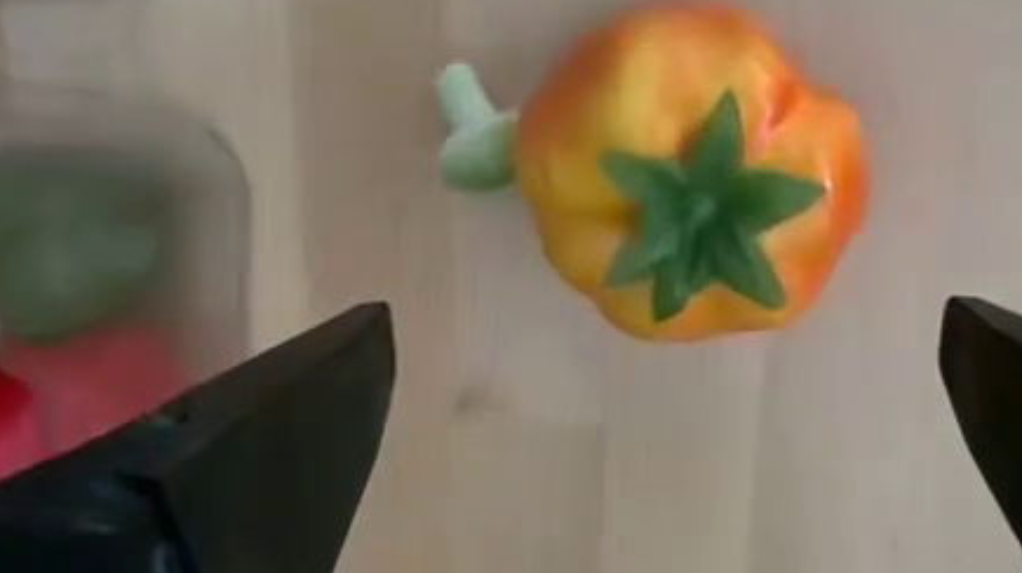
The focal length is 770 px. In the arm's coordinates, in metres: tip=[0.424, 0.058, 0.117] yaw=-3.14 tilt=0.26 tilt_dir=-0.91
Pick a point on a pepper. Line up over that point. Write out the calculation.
Pepper: at (687, 156)
Where the gripper would land: (688, 260)
Gap right in the image ≈ 0.000 m
Gap up in the image ≈ 0.022 m
Image right, in the arm's axes = (cos(yaw), sin(yaw)) = (cos(-3.14), sin(-3.14)) = (-1.000, -0.002)
Image up, in the arm's axes = (-sin(yaw), cos(yaw)) = (0.002, -1.000)
Move = gap right × image right + gap up × image up = 0.000 × (-1.000, -0.002) + 0.022 × (0.002, -1.000) = (0.000, -0.022) m
Target = tip + move = (0.424, 0.058) + (0.000, -0.022) = (0.424, 0.036) m
Length of the move = √(0.000² + (-0.022)²) = 0.022 m
Lined up before moving (within 0.02 m)? 0.022 ≥ 0.02, so no
